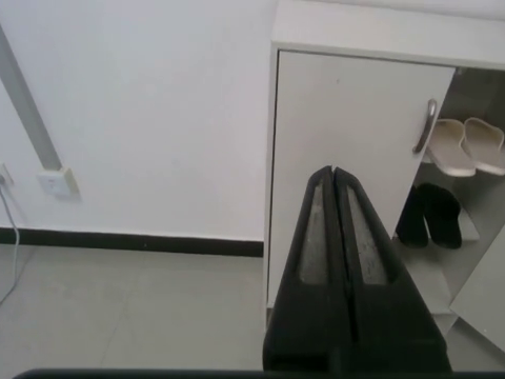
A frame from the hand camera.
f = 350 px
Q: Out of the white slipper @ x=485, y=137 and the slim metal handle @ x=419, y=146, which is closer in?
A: The slim metal handle, I think.
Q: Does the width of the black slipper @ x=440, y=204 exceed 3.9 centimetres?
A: yes
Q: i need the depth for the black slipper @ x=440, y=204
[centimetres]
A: I'd estimate 76.4 centimetres.
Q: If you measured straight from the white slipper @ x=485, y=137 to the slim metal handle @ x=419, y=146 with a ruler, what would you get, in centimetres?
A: 21.4 centimetres or so.
